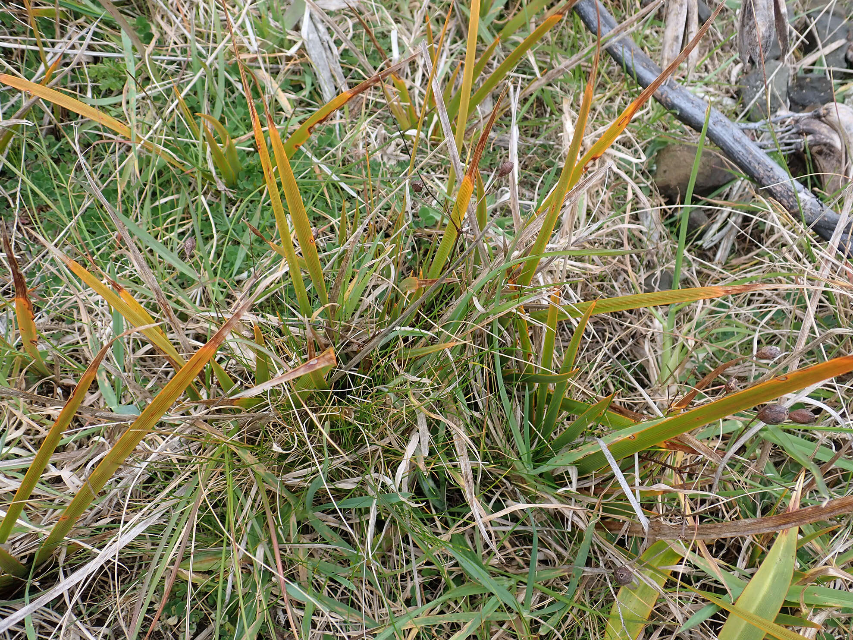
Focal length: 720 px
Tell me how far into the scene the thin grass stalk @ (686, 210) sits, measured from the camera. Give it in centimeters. About 35.3cm from the camera.
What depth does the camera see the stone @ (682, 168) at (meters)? 0.430m.
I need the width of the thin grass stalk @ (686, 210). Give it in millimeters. Something like 4mm.
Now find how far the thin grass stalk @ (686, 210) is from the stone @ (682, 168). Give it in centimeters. Straight line: 8.9cm.
